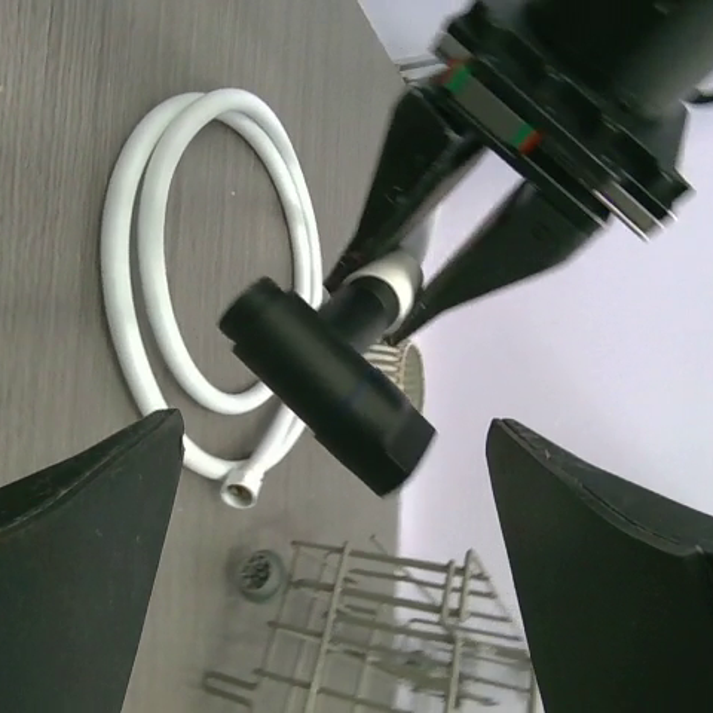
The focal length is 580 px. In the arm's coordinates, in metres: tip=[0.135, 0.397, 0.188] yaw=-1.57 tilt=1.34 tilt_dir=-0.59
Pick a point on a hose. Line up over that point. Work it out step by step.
Hose: at (150, 156)
Going straight down, the gripper lands at: (331, 425)
Offset right in the picture ~ 0.104 m (measured in the arm's xy plane; from this camera angle, the point appears left of the landing spot)
Offset up in the picture ~ 0.137 m
Picture right, in the arm's axes = (cos(yaw), sin(yaw)) = (cos(-1.57), sin(-1.57)) = (0.001, -1.000)
Picture up, in the arm's axes = (-sin(yaw), cos(yaw)) = (1.000, 0.001)
Move = offset right * picture right + offset up * picture up = 0.104 * (0.001, -1.000) + 0.137 * (1.000, 0.001) = (0.137, -0.104) m
Goal = tip + move = (0.135, 0.397) + (0.137, -0.104) = (0.272, 0.293) m
Distance to move = sqrt(0.137**2 + (-0.104)**2) = 0.172 m
Lined up before moving (within 0.02 m)? 0.172 >= 0.02, so no
